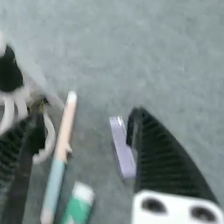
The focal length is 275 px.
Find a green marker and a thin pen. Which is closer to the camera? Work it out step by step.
Green marker: pixel (78, 209), depth: about 25.4 cm
Thin pen: pixel (58, 154), depth: about 28.1 cm
Compare the depths: 25.4 < 28.1
Answer: green marker
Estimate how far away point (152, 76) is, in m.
0.340
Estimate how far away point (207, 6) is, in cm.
39.1
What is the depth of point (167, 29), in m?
0.372
